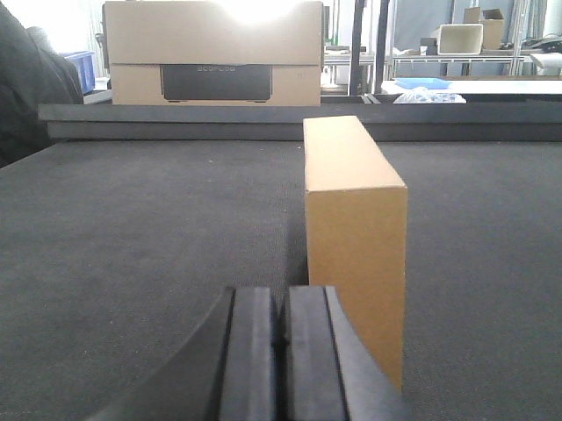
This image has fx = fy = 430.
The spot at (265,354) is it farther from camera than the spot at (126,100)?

no

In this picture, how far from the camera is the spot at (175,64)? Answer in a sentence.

It's about 38.5 inches away.

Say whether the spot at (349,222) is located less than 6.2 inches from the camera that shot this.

no

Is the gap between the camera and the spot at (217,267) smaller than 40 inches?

yes

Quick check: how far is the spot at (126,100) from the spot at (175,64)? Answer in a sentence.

It's about 5.6 inches.

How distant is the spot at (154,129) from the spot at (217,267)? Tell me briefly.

roughly 24.5 inches

